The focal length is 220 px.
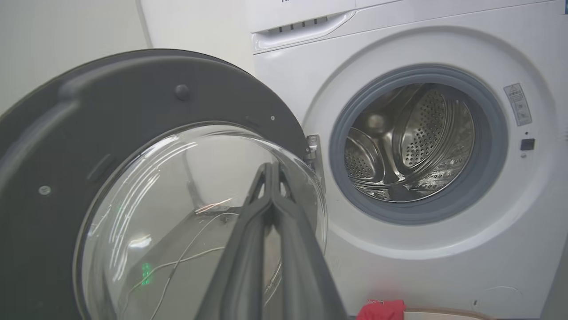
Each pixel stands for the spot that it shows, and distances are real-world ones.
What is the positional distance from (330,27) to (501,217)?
53.0 cm

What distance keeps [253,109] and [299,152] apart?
134mm

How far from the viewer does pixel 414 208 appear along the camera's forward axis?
1.628 feet

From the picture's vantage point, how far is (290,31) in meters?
0.407

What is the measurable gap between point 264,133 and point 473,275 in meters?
0.586

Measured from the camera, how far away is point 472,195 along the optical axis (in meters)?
0.443

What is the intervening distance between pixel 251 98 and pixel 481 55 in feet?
1.352

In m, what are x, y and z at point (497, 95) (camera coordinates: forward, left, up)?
(0.380, -0.398, 0.107)

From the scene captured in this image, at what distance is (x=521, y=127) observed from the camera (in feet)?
1.265

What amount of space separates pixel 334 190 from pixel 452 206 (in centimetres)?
25.4

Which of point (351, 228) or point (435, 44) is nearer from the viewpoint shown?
point (435, 44)

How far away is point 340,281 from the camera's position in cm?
55.9

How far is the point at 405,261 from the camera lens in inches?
19.77

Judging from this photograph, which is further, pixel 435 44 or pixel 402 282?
pixel 402 282

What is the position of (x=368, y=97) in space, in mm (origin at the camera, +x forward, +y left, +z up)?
(428, -172, 111)

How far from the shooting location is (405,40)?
1.253 ft

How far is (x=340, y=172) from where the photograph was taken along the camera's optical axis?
494 mm

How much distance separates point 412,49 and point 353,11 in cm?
12.7

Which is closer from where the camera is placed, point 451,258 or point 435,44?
point 435,44

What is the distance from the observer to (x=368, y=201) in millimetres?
506

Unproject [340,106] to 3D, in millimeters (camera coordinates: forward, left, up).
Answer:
(450, -120, 97)
